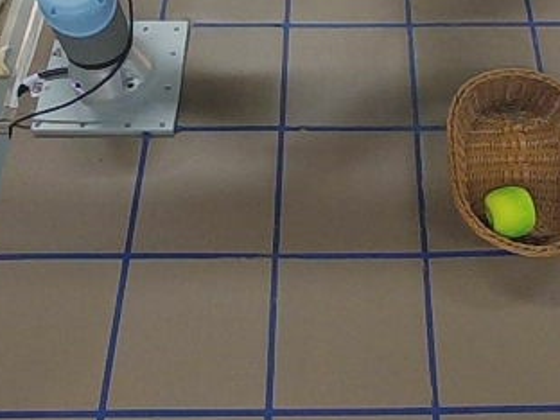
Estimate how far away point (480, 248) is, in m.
1.064
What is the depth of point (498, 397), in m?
0.952
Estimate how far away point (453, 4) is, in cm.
132.5
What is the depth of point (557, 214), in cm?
107.9
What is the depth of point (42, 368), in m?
0.977
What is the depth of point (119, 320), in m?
1.014
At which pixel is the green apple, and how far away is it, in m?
(510, 210), 0.998 m
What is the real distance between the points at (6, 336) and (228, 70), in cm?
58.0
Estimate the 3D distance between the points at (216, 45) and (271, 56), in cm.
11.2
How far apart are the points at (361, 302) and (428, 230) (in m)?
0.163
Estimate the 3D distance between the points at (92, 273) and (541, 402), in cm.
70.9
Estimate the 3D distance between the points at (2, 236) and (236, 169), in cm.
39.0
